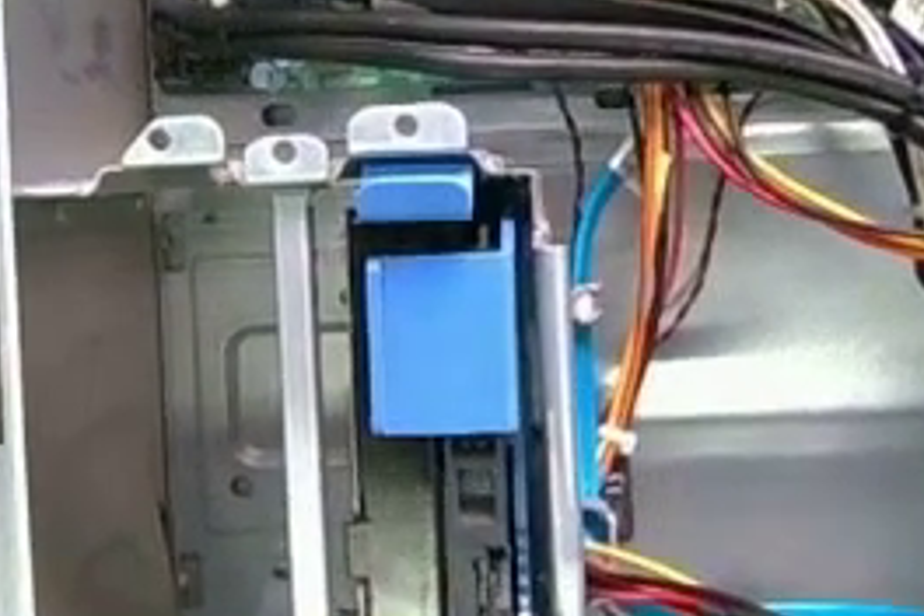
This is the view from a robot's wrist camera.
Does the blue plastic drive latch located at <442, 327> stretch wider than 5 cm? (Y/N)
N.

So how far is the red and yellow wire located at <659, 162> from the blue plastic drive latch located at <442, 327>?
About 9.4 cm.

